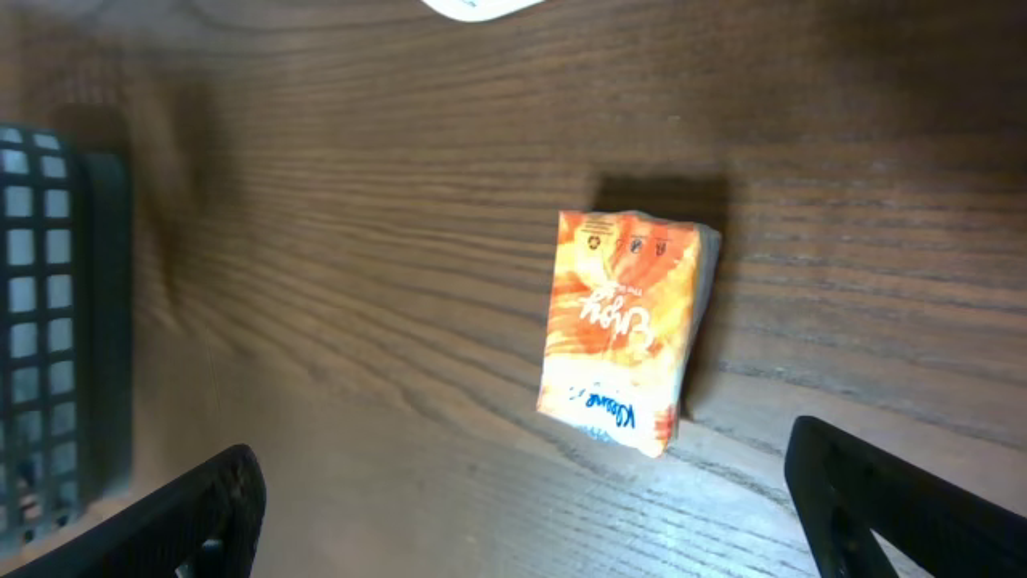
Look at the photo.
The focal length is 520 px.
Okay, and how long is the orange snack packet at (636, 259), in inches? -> Probably 2.9 in.
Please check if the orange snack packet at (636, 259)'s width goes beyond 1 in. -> Yes
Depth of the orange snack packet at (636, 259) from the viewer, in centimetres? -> Roughly 16.3 cm from the viewpoint.
